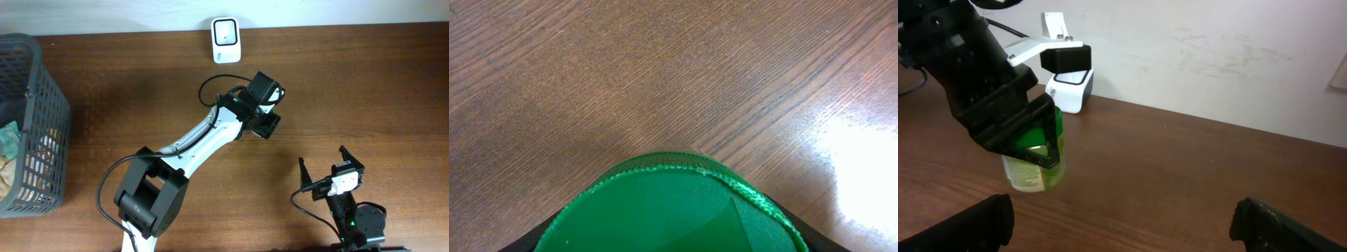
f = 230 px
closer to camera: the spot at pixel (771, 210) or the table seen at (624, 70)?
The spot at pixel (771, 210) is the nearer one.
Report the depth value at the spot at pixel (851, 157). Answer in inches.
7.8in from the camera.
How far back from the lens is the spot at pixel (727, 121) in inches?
About 7.5in.
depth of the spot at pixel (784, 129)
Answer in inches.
It's roughly 7.6in from the lens.
